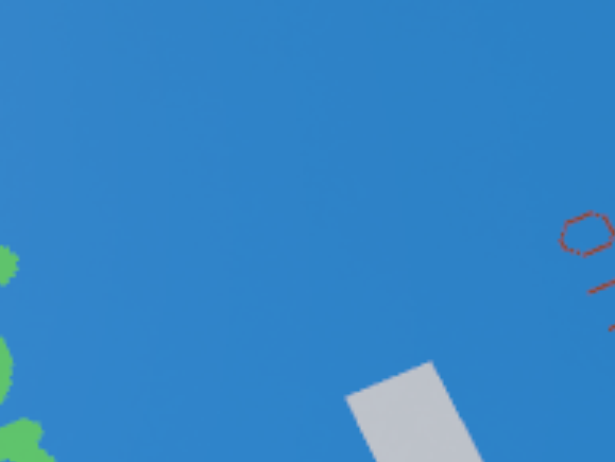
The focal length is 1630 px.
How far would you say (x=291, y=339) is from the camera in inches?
5.43

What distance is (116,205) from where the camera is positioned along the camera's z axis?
0.141 meters

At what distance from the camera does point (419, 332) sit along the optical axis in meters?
0.139

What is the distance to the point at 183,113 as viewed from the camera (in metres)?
0.145

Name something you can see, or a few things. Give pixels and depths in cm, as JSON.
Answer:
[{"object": "box", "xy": [46, 323], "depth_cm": 13.7}]

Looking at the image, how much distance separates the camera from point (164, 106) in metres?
0.145
